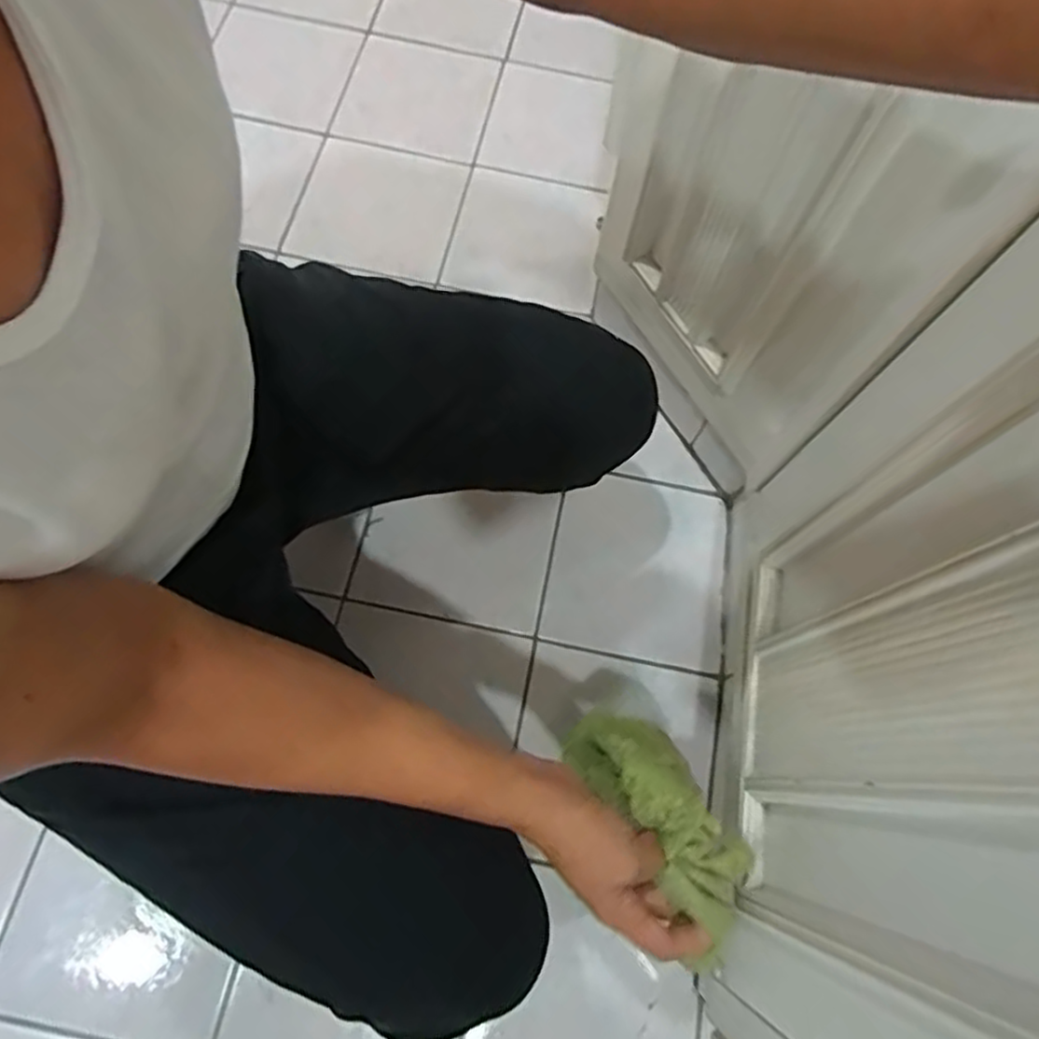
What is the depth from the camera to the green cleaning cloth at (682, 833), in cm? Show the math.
Edge pixels: (591, 711), (729, 933)
Actual span across the view ~ 17.8 cm
Apparent span = sqrt((729 - 591)**2 + (933 - 711)**2) = 261 px
Focal length ~ 700 px
Depth = focal length * actual span / apparent span = 700 * 17.8 / 261 = 47.7 cm
